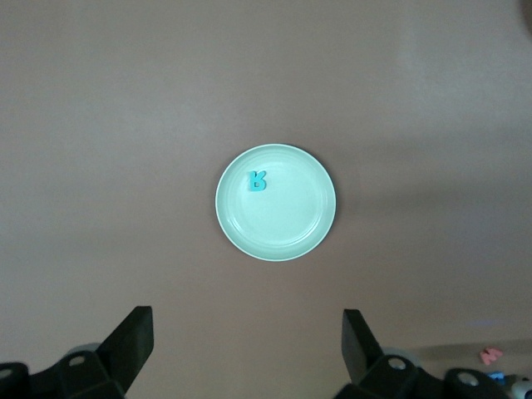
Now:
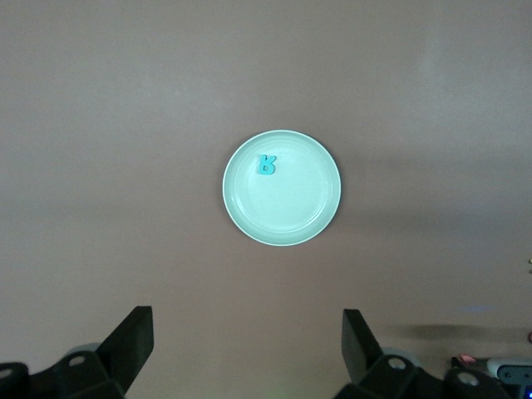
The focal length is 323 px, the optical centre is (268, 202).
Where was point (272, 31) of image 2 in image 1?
[243, 48]
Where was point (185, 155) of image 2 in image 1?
[176, 183]
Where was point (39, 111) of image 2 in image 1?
[29, 160]
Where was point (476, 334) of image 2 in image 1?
[501, 325]
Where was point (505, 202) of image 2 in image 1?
[509, 184]
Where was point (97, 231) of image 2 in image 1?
[101, 269]
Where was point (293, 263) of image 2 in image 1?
[299, 275]
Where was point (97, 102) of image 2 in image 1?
[83, 143]
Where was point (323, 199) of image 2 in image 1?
[319, 207]
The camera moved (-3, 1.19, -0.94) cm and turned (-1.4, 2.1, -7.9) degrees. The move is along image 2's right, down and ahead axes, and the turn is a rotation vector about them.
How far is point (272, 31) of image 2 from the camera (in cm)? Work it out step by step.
In image 1: (243, 48)
Lens distortion: small
Corrected for the turn = (243, 48) rotated by (1.4, -2.1, 7.9) degrees = (253, 35)
Shift in x = 253 − 272 = -19 px
Pixels from centre = 253 − 268 = -15 px
Depth = (focal length × move right − pixels from centre × move ahead) / shift = (323 × (-3) − (-15) × (-0.94)) / (-19) = (-969 − 14.1) / (-19) = -983.1 / (-19) = 51.7 cm
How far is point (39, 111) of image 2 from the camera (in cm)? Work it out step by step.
In image 1: (29, 160)
Lens distortion: small
Corrected for the turn = (29, 160) rotated by (1.4, -2.1, 7.9) degrees = (18, 116)
Shift in x = 18 − 39 = -21 px
Pixels from centre = 18 − 268 = -250 px
Depth = (focal length × move right − pixels from centre × move ahead) / shift = (323 × (-3) − (-250) × (-0.94)) / (-21) = (-969 − 235) / (-21) = -1204 / (-21) = 57.3 cm
